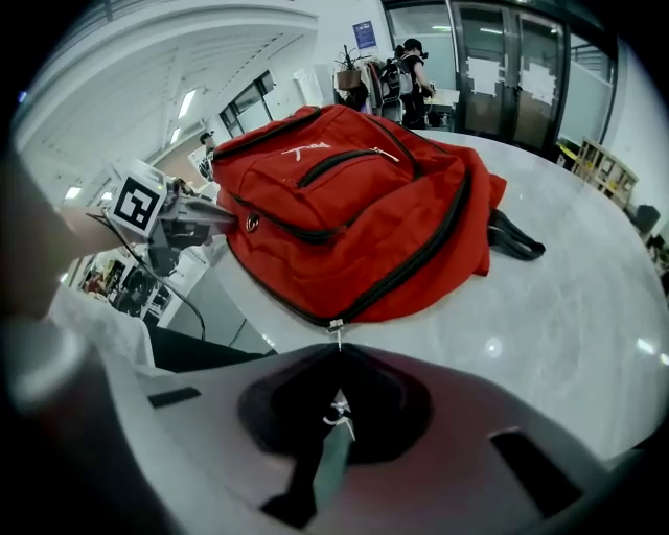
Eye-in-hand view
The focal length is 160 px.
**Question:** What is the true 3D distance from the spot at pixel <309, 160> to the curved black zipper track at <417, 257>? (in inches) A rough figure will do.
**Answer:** 6

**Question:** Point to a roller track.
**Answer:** no roller track in view

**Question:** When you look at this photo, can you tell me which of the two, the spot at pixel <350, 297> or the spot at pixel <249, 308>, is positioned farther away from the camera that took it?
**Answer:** spot at pixel <249, 308>

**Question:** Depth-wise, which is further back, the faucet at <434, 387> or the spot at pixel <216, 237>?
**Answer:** not in frame

